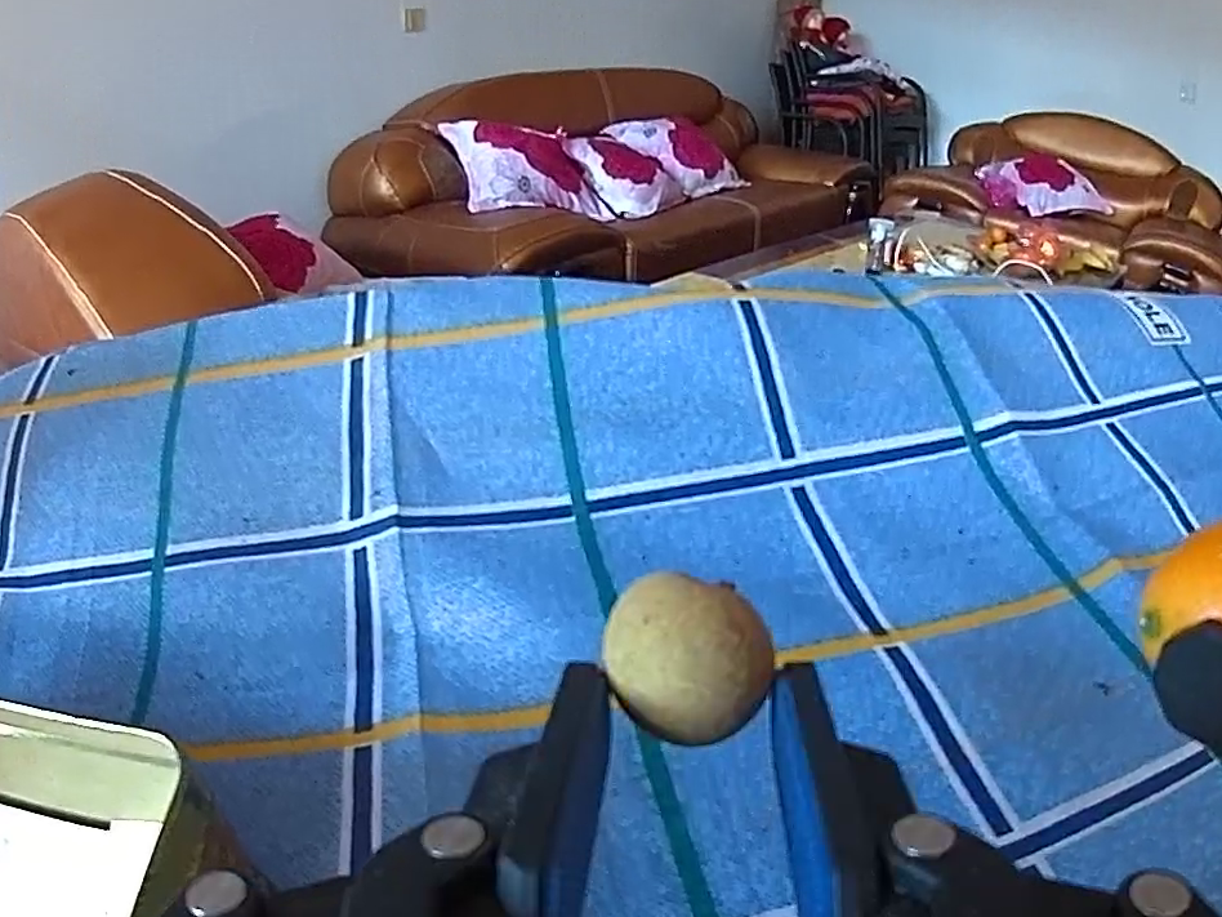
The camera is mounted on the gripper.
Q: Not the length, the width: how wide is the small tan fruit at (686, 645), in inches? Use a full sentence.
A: The true width of the small tan fruit at (686, 645) is 1.0 in.
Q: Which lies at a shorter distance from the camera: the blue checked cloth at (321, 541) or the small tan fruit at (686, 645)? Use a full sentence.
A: Of the small tan fruit at (686, 645) and the blue checked cloth at (321, 541), the one nearer the lens is the small tan fruit.
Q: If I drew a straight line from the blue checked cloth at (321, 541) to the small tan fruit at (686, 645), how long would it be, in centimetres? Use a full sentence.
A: The distance separating the blue checked cloth at (321, 541) and the small tan fruit at (686, 645) is roughly 18.3 cm.
